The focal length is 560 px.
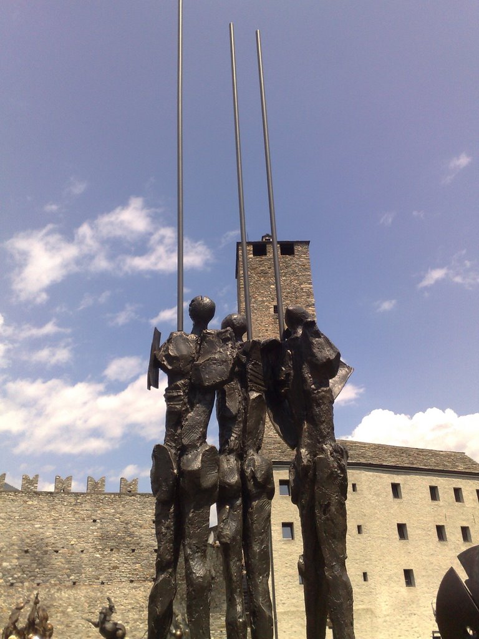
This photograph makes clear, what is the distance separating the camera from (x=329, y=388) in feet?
19.5

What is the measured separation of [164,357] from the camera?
6.09m

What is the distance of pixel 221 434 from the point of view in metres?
6.09

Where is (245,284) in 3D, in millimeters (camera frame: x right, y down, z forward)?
(75, -438, 7098)

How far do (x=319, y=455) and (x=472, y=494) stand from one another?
2699 cm

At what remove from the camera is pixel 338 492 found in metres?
5.50

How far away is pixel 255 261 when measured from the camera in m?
36.2

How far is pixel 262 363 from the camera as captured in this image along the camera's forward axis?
252 inches

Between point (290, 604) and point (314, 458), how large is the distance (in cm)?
1981

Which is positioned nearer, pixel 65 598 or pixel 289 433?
pixel 289 433

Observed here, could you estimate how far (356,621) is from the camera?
916 inches

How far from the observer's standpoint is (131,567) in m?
27.9

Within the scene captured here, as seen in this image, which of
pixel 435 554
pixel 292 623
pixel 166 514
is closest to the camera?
pixel 166 514

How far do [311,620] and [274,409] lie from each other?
7.16 feet

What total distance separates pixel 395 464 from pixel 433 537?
3698mm

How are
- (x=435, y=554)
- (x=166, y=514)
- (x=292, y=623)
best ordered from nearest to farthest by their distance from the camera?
(x=166, y=514) → (x=292, y=623) → (x=435, y=554)

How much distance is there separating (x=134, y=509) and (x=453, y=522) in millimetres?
16142

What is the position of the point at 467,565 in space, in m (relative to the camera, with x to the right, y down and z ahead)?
(2.52, 2.72, 6.20)

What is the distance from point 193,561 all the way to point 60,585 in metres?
25.3

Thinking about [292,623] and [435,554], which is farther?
[435,554]

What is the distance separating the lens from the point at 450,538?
27031mm

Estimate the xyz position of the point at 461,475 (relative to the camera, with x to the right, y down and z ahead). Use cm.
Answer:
(1154, 813, 2917)

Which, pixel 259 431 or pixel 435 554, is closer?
pixel 259 431
